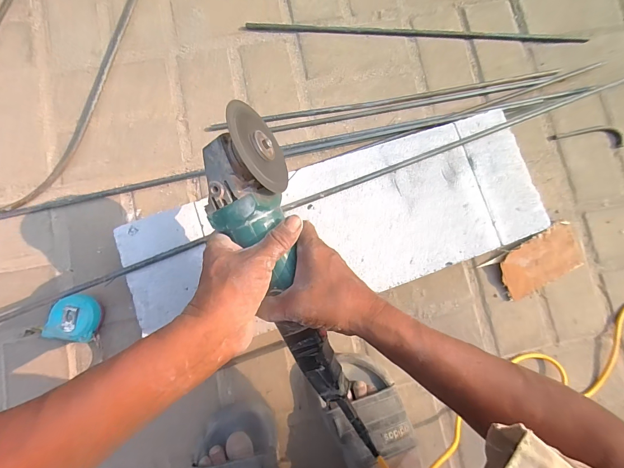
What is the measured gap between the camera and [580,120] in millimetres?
567

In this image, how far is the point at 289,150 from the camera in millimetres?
536

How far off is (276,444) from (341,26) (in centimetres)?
68.7

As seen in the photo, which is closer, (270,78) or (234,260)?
(234,260)

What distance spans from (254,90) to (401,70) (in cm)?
26.3

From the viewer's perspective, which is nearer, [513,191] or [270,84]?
[513,191]

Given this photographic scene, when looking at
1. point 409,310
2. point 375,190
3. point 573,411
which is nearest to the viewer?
point 573,411

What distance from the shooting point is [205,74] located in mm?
544

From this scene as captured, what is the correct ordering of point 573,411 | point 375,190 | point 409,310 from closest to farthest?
point 573,411, point 375,190, point 409,310

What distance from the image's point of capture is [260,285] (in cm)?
27.4

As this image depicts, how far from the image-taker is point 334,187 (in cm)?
45.7

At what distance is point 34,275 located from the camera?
1.622ft

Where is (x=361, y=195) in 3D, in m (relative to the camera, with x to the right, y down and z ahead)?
(0.072, -0.056, 0.463)

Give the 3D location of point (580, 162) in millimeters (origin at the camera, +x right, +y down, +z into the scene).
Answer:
(493, -132, 585)

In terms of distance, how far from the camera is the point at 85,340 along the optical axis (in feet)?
1.528

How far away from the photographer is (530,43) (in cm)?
58.5

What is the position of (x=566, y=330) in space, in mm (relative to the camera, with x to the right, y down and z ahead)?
(429, 163, 536)

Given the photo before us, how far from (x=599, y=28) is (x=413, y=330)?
2.329ft

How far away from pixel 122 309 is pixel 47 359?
0.389 ft

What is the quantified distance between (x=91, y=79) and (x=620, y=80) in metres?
0.905

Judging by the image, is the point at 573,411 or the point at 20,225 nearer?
the point at 573,411

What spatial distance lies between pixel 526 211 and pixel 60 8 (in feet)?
2.688

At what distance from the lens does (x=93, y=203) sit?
1.658 feet
